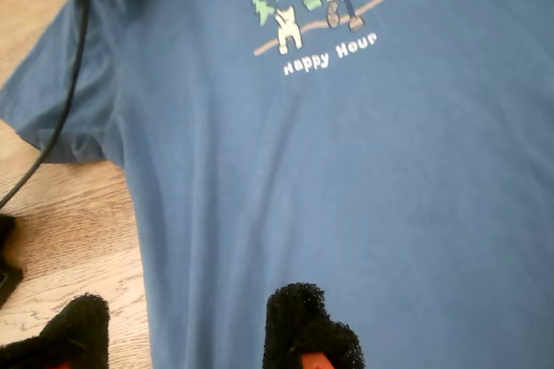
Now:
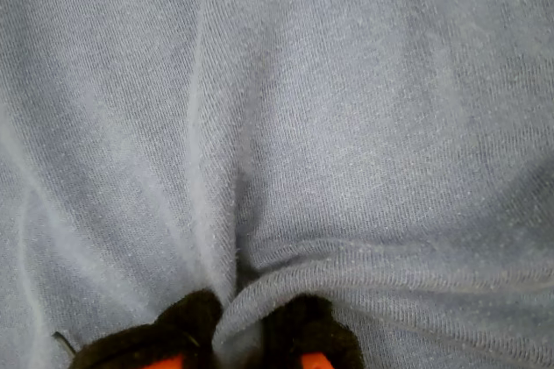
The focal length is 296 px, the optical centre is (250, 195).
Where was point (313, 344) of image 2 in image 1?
on the gripper
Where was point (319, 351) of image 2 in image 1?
on the gripper
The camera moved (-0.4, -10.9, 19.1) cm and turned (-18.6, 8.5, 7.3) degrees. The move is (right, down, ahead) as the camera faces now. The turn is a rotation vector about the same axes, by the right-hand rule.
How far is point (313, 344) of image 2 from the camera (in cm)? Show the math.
In image 1: it moves with the camera, so can't triangulate
Estimated depth ≈ 8.0 cm
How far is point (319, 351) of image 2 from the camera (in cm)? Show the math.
In image 1: it moves with the camera, so can't triangulate
Estimated depth ≈ 8.0 cm
